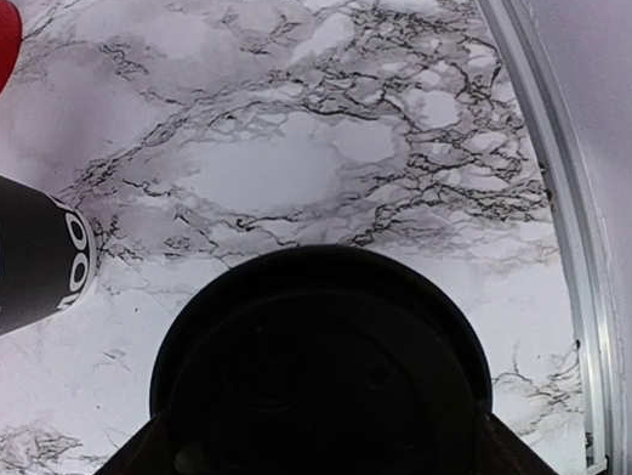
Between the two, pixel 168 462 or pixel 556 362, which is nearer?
pixel 168 462

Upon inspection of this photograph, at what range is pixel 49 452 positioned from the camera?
0.205m

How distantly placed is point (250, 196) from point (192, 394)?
0.434ft

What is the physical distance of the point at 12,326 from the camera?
140 mm

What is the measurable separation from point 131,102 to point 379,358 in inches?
7.78

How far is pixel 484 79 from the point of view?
21.0 cm

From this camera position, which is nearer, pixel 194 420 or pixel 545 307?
pixel 194 420

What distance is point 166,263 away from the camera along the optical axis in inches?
8.19

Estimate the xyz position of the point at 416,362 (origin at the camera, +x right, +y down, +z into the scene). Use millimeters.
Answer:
(22, 28, 88)

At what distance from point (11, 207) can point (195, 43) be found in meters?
0.136

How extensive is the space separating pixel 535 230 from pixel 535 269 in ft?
0.069

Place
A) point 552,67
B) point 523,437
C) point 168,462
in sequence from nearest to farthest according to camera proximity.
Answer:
point 168,462 → point 523,437 → point 552,67

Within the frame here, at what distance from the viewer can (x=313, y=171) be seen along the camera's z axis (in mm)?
209

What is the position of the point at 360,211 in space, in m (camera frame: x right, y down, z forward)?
(0.022, -0.013, 0.208)

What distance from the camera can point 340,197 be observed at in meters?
0.208

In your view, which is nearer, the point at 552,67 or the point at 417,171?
the point at 417,171

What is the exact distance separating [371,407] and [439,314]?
0.088 ft

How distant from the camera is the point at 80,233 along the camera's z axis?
18.9cm

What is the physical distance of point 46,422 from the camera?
0.206 meters

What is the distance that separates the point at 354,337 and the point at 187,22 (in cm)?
20.8

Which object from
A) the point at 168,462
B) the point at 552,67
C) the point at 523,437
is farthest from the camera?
the point at 552,67

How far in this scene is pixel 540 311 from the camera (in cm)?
20.5

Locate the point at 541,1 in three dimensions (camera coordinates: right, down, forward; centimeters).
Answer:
(15.7, -16.2, 22.9)
